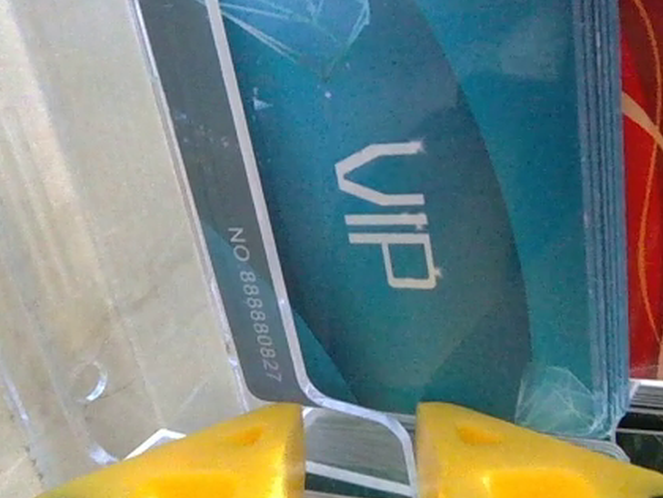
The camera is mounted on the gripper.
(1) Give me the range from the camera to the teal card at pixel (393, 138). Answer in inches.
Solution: approximately 3 inches
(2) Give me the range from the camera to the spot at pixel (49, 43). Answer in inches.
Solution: approximately 4 inches
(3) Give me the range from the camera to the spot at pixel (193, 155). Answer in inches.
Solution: approximately 3 inches
